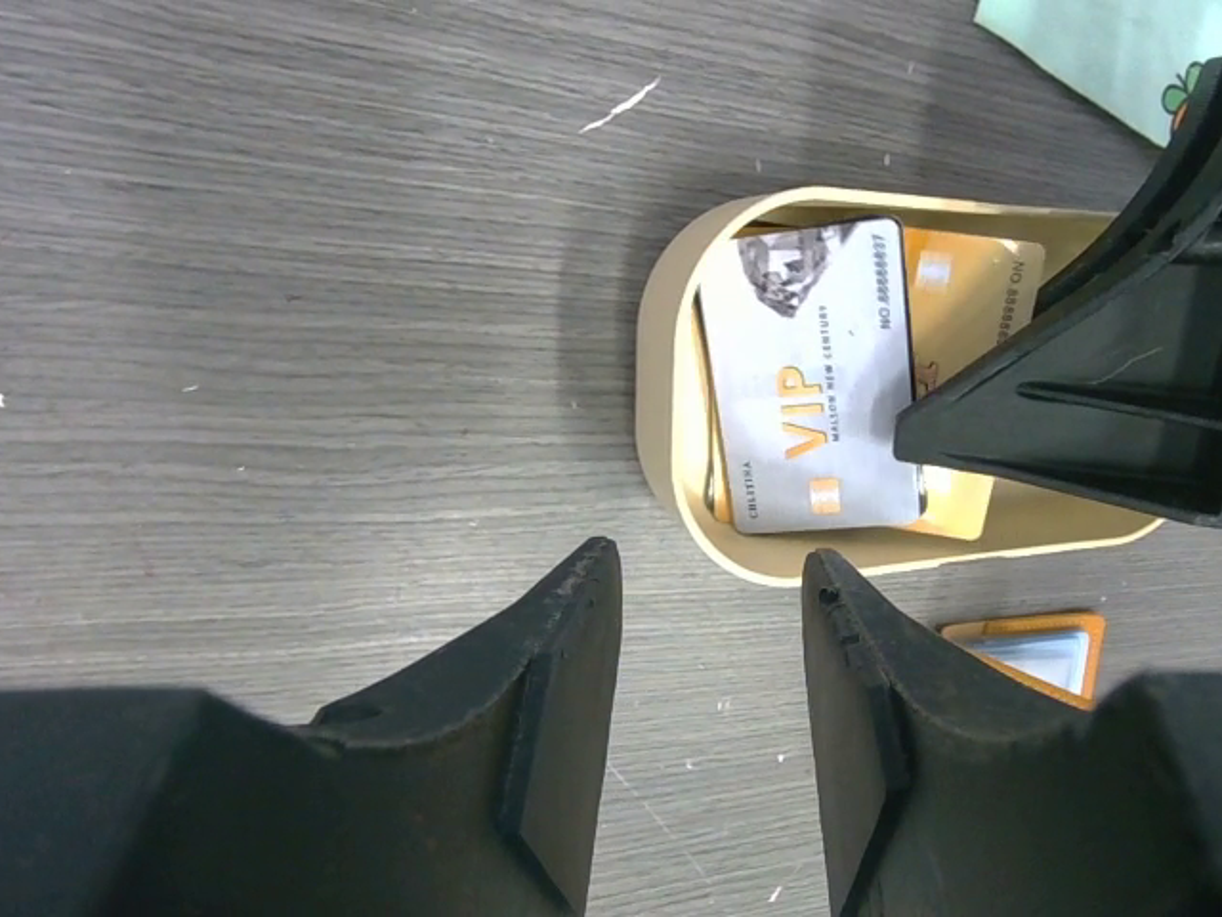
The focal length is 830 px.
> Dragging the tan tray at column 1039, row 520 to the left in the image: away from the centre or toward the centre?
toward the centre
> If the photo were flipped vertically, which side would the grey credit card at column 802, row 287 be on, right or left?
right
